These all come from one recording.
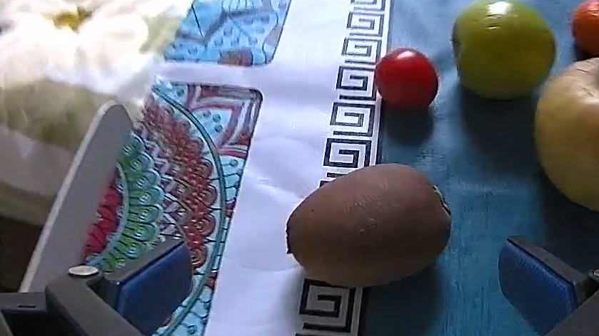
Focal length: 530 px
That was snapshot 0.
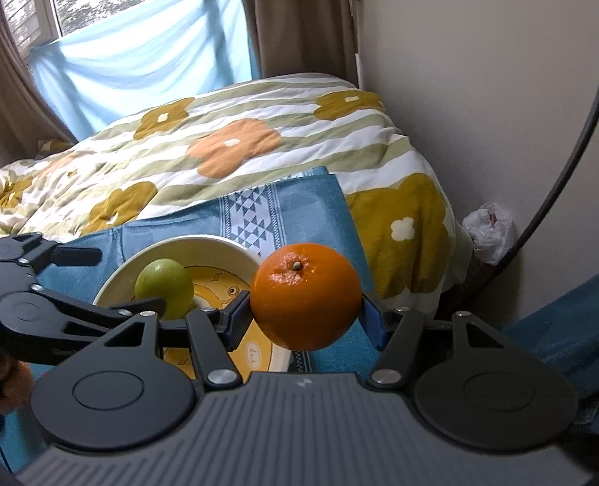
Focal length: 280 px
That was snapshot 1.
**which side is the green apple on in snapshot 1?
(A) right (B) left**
B

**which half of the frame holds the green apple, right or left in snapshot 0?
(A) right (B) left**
A

